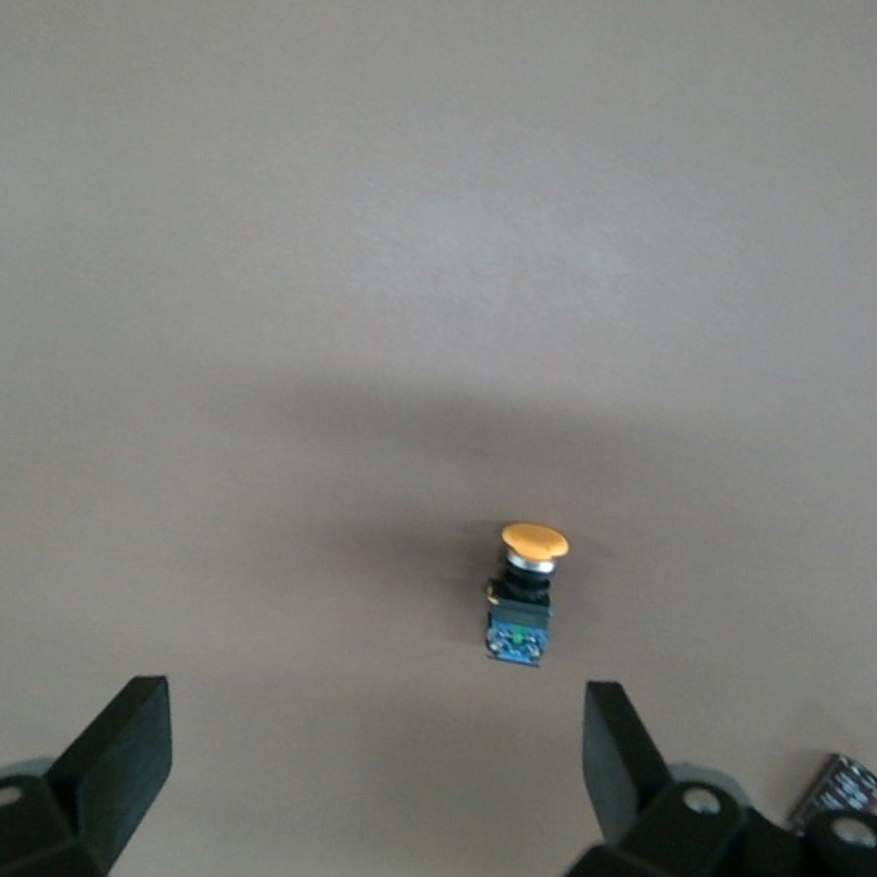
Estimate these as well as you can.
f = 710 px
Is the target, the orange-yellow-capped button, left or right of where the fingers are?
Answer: right
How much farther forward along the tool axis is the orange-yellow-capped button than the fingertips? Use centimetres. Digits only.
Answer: 24.8
